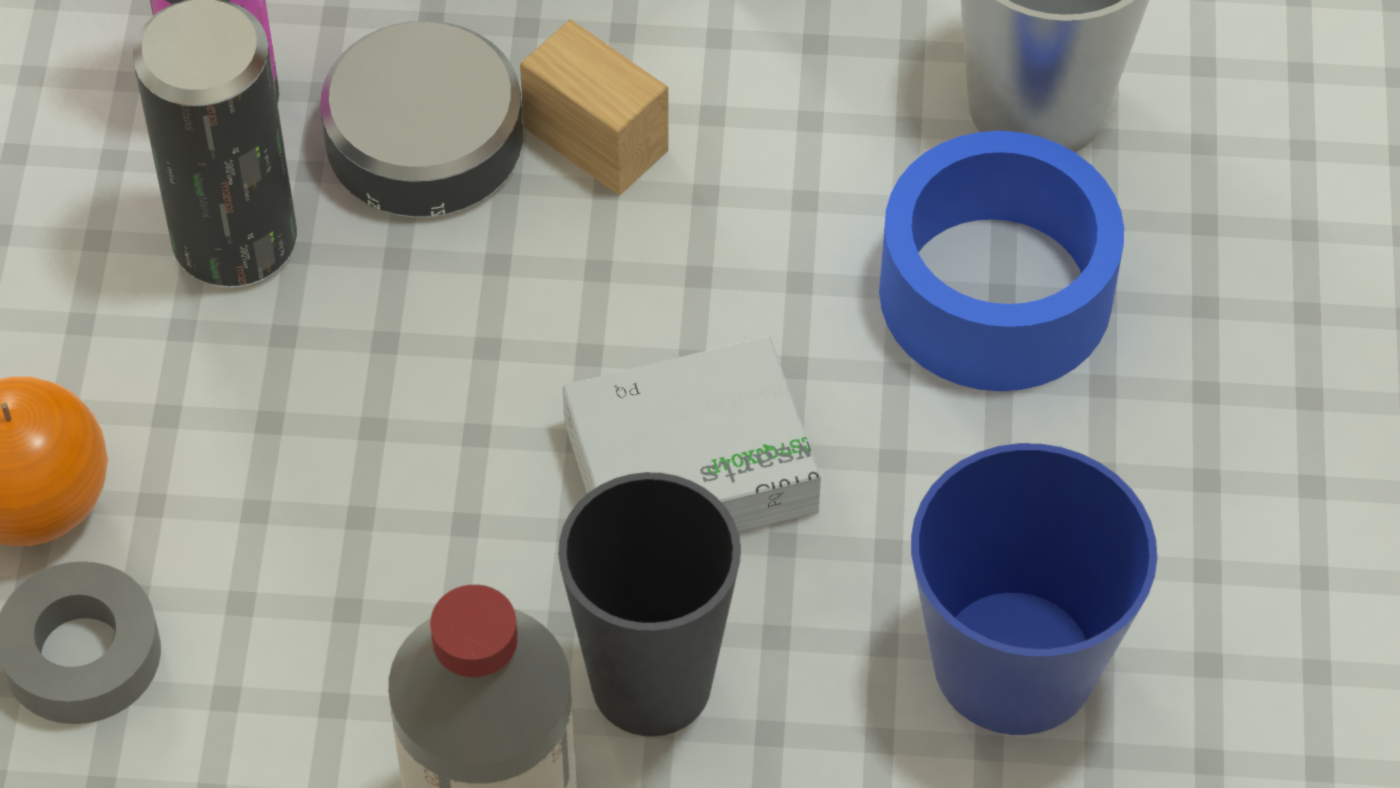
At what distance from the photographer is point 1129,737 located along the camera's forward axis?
54.39 inches

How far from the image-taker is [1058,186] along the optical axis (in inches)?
58.23

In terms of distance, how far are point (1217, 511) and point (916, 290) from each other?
0.495ft

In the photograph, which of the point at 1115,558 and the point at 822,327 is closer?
the point at 1115,558

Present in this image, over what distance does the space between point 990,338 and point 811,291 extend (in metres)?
0.09

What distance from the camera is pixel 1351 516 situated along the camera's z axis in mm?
1436

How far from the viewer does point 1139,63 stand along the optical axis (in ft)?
5.12

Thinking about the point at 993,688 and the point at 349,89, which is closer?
the point at 993,688

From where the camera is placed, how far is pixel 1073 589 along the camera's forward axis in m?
1.40

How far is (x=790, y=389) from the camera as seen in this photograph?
4.815 ft

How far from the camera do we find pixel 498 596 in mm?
1243

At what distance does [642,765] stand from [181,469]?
0.23 meters

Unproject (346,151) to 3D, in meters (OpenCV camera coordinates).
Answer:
(-0.148, -0.102, 1.493)

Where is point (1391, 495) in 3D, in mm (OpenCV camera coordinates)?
(280, 41, 1441)

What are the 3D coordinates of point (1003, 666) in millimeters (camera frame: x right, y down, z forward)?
(112, 101, 1314)

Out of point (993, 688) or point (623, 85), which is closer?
point (993, 688)

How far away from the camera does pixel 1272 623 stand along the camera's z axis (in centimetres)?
140.9

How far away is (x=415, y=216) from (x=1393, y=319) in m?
0.41

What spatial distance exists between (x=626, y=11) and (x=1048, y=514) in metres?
0.34

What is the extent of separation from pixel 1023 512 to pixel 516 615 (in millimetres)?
216

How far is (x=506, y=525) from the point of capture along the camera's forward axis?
1432 mm
